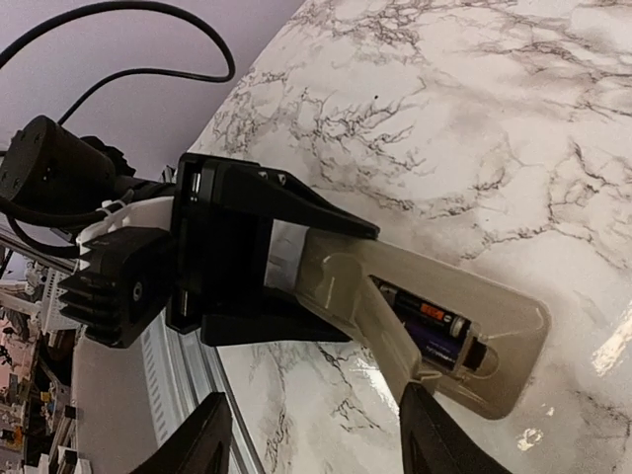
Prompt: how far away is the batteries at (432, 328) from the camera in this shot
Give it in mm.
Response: Estimated at 121 millimeters.

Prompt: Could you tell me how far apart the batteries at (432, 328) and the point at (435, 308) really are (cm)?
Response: Roughly 0.8 centimeters.

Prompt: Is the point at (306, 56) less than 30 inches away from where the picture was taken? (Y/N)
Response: Y

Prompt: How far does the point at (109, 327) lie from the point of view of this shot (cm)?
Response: Somewhere near 9.1 centimeters.

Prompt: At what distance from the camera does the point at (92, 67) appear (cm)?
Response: 46.7 centimeters.

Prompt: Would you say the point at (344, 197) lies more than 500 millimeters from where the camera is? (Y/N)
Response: N

